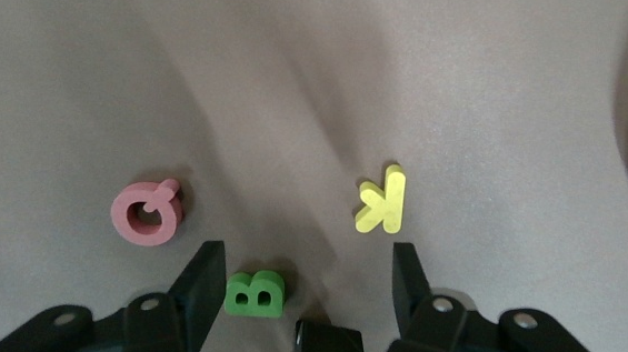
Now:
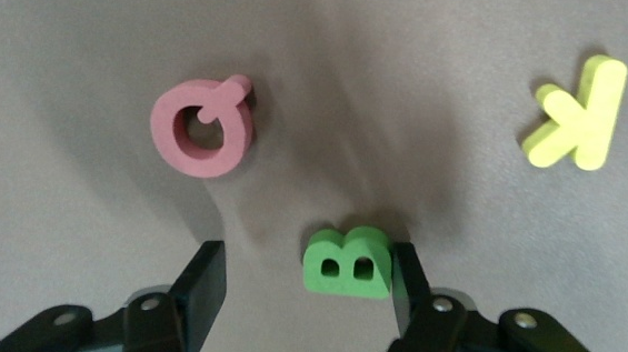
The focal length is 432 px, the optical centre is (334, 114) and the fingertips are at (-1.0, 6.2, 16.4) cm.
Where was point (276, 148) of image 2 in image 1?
[198, 223]
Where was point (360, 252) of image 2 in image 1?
[261, 288]
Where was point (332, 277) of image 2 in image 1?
[243, 305]
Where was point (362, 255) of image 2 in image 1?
[263, 290]
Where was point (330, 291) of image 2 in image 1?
[242, 314]
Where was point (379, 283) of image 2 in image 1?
[275, 308]
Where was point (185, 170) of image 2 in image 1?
[135, 241]
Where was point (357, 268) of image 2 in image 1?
[260, 298]
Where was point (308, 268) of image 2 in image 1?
[227, 299]
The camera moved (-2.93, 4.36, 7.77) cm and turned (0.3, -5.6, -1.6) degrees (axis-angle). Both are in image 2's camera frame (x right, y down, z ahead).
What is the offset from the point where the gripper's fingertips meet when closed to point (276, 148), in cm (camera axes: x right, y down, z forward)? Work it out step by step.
Same point in image 1: (198, 223)
Lens distortion: small
Corrected for the turn = (198, 223) rotated by (-0.3, 5.6, 1.6) degrees = (240, 219)
Parallax in y = 219 - 148 = 71 px
Pixels from centre = 219 - 114 = 105 px
Depth = (focal length * move down - pixels from centre * move ahead) / parallax = (432 * 4.36 - 105 * 7.77) / 71 = (1883.52 - 815.85) / 71 = 1067.67 / 71 = 15.0 cm
Right of the camera = (x - centre x) * depth / focal length = (276 - 334) * 15.0 / 432 = -2.0 cm
Down from the camera = (y - centre y) * depth / focal length = (148 - 114) * 15.0 / 432 = 1.2 cm
From the fingertips = (right, down, depth) - fingertips = (-2.0, 1.2, 15.0) - (-1.0, 6.2, 16.4) = (-1.0, -5.0, -1.4) cm
Would the fingertips close on that exact spot? no
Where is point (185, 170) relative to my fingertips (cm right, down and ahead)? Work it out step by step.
Same point in image 1: (135, 241)
Lens distortion: small
Corrected for the turn = (135, 241) rotated by (-0.3, 5.6, 1.6) degrees = (181, 234)
Parallax in y = 234 - 170 = 64 px
Pixels from centre = 234 - 114 = 120 px
Depth = (focal length * move down - pixels from centre * move ahead) / parallax = (432 * 4.36 - 120 * 7.77) / 64 = (1883.52 - 932.4) / 64 = 951.12 / 64 = 14.9 cm
Right of the camera = (x - centre x) * depth / focal length = (185 - 334) * 14.9 / 432 = -5.1 cm
Down from the camera = (y - centre y) * depth / focal length = (170 - 114) * 14.9 / 432 = 1.9 cm
From the fingertips = (right, down, depth) - fingertips = (-5.1, 1.9, 14.9) - (-1.0, 6.2, 16.4) = (-4.1, -4.3, -1.5) cm
Would the fingertips close on that exact spot? no
